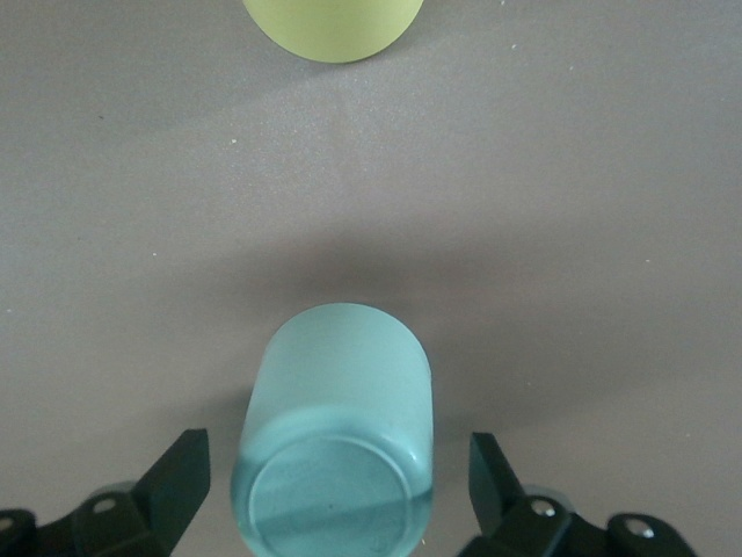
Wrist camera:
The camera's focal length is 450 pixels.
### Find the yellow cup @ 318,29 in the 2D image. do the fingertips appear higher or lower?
lower

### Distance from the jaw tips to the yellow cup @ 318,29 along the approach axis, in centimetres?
0.6 centimetres

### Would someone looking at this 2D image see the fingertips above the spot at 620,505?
yes

